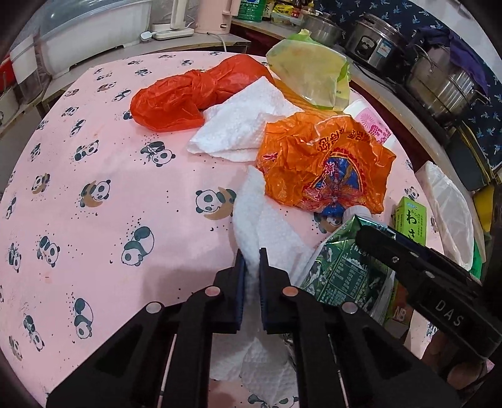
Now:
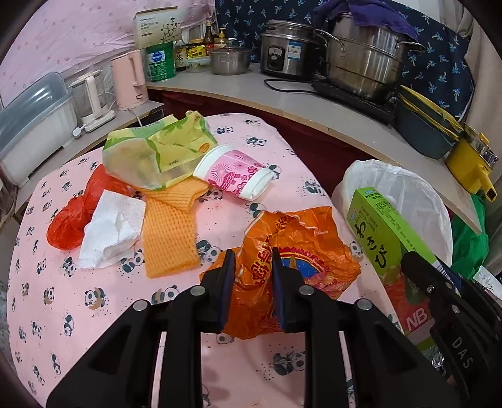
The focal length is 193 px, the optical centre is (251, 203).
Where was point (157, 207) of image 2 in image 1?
hidden
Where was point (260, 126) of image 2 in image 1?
[363, 99]
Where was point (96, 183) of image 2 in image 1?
[247, 67]
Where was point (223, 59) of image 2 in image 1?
[316, 25]
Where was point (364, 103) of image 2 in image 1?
[432, 119]
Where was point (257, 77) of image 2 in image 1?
[343, 56]
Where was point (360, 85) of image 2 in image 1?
[431, 102]
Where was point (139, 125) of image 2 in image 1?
[221, 50]
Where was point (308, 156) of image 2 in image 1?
hidden
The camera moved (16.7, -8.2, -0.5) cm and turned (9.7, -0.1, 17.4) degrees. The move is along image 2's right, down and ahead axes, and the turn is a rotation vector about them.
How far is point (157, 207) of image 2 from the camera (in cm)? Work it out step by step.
Match in image 1: hidden, so can't triangulate
Depth: about 23.3 cm
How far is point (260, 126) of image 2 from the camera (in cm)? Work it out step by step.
Match in image 1: (363, 99)
Lens distortion: too large to triangulate
Depth: about 39.1 cm
